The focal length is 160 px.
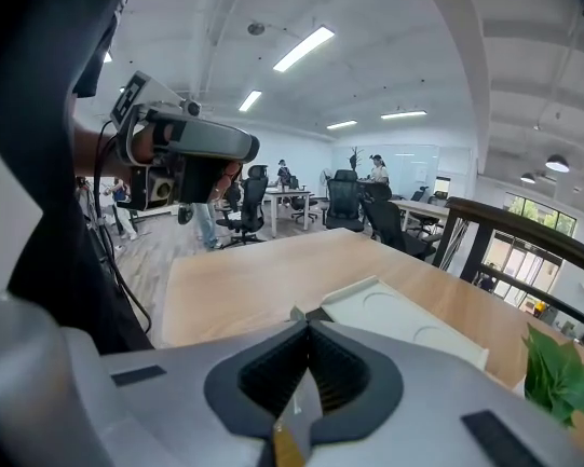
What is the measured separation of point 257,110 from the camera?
15.197ft

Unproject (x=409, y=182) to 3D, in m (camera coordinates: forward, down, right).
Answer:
(4.225, -1.628, 3.626)

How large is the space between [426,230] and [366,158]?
3.326 metres

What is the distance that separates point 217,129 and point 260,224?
2166 mm

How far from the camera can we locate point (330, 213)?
2.469m

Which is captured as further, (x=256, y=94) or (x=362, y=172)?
(x=362, y=172)

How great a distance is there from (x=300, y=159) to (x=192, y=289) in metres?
6.025

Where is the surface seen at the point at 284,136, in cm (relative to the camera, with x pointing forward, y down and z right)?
(521.7, -337.3, -30.5)

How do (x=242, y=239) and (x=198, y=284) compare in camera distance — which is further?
(x=242, y=239)

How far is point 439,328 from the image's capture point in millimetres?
174

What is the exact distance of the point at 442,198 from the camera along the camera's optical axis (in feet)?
9.394

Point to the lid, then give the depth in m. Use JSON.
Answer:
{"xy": [402, 325], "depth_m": 0.198}

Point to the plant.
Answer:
(560, 376)

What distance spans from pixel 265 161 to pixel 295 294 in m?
5.666

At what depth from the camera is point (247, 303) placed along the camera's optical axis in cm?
35.4

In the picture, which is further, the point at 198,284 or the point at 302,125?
the point at 302,125

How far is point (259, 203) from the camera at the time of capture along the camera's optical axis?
2.140 metres

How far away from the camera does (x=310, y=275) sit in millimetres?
465

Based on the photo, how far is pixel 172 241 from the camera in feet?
8.809
